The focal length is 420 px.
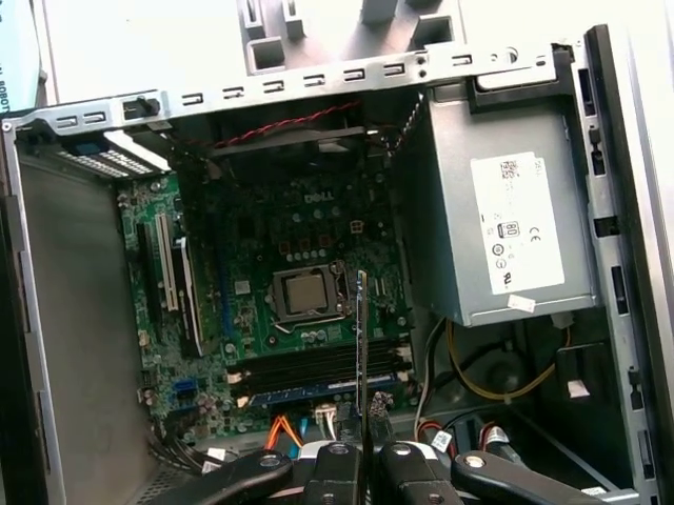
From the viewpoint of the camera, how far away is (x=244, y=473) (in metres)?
0.10

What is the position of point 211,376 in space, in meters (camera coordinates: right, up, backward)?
(-0.112, -0.106, -0.374)

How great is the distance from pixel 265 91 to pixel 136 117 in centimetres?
7.1

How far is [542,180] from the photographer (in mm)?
238

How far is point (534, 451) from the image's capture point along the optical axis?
30.3 centimetres

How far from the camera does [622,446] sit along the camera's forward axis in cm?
23.6

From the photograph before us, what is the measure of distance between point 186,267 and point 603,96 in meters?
0.29

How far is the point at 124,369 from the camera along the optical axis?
34.9 cm

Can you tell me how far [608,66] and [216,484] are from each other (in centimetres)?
27.0

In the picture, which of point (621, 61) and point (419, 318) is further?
point (419, 318)

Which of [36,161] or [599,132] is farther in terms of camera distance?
[36,161]

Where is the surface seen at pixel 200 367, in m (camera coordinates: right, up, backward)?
(-0.121, -0.098, -0.374)

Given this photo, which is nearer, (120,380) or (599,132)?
(599,132)

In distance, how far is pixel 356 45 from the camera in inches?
15.44

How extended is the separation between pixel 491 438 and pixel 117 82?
1.487 feet

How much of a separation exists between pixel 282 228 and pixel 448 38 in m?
0.22

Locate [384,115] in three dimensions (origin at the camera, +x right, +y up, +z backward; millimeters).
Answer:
(33, 95, -277)

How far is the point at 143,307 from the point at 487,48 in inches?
13.21

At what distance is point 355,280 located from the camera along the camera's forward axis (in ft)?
1.24

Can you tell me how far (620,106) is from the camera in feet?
0.73

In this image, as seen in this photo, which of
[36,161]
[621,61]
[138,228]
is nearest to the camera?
[621,61]

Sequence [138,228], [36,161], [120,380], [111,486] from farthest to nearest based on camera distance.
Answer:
[138,228] → [120,380] → [111,486] → [36,161]

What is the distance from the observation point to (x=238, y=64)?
0.39 metres
